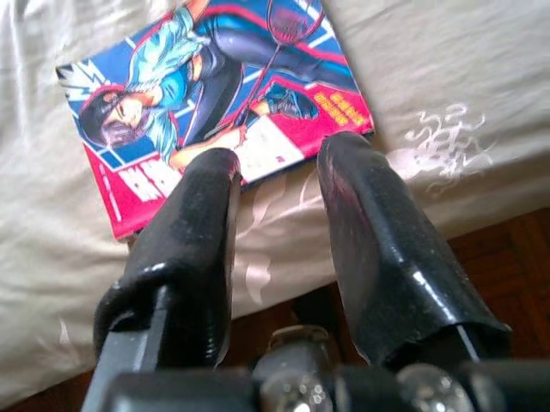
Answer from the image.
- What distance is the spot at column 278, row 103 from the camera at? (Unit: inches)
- 9.9 in.
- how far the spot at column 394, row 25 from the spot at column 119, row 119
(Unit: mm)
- 226 mm.
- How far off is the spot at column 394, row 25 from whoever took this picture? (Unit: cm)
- 25.0 cm.
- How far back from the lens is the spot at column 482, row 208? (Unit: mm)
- 249 mm.
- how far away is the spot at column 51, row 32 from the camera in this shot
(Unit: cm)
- 30.5 cm.
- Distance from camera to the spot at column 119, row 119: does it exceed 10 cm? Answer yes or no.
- Yes.
